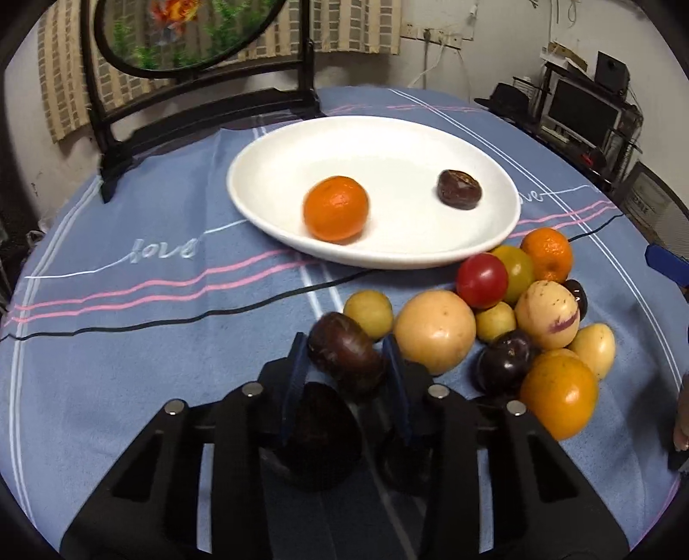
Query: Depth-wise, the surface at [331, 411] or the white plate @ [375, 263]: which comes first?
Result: The surface at [331, 411].
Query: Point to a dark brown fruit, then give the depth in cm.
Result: [345, 362], 10.0 cm
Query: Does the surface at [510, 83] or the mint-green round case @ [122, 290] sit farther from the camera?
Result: Mint-green round case not found.
